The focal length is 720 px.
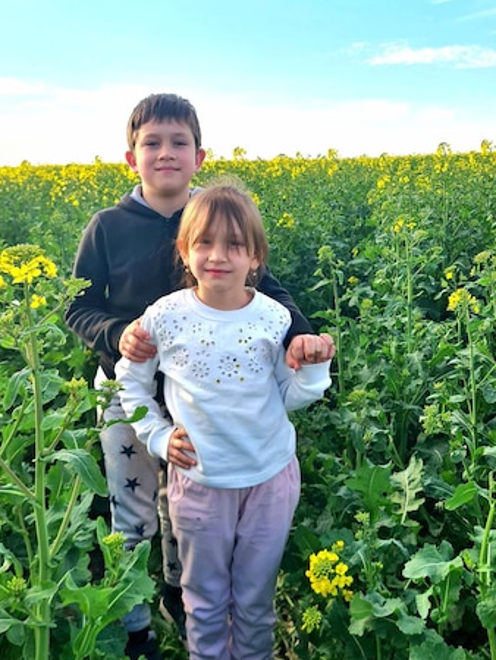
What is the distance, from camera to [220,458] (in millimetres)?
2335

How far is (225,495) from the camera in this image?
2351 mm

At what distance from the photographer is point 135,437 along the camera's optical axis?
275 centimetres

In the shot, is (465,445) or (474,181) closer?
(465,445)

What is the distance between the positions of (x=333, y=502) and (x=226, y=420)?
0.73 meters

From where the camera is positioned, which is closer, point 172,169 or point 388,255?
point 172,169

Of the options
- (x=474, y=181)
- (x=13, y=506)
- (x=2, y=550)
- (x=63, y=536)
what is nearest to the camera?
(x=2, y=550)

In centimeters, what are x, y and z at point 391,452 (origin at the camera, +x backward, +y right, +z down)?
(-330, 65, 55)

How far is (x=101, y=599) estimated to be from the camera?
5.67 feet

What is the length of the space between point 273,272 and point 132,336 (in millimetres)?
3130

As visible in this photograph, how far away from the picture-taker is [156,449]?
241cm

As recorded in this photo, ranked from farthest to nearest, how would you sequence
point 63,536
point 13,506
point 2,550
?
point 13,506
point 63,536
point 2,550

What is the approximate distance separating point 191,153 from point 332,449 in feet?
5.06

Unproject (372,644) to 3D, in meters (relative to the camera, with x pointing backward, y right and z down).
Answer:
(-2.31, 0.39, 1.00)

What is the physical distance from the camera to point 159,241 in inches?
113

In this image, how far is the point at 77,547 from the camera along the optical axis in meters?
2.10

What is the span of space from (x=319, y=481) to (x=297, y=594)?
0.49m

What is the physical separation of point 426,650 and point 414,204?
505 cm

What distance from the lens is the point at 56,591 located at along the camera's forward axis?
1792 millimetres

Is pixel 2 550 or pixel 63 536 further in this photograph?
pixel 63 536

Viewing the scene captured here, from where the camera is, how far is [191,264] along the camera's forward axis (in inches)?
93.4

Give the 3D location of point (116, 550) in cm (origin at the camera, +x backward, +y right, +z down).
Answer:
(-188, -34, 58)

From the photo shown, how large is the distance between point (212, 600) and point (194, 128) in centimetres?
176
